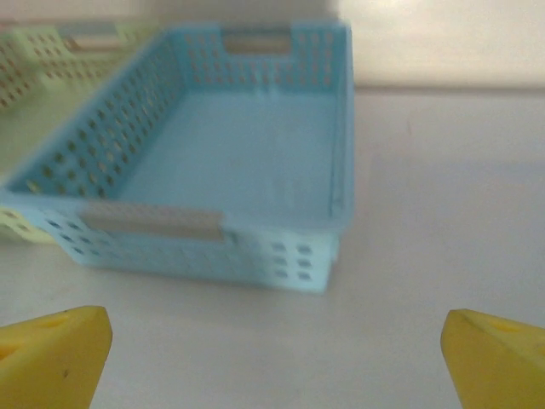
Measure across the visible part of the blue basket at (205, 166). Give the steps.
True span ≈ 20.7 cm
Edges: (33, 157), (352, 157)
Span in the image = 352 − 33 = 319 px
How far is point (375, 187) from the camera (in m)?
0.294
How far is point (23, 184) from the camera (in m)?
0.209
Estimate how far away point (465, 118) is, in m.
0.361
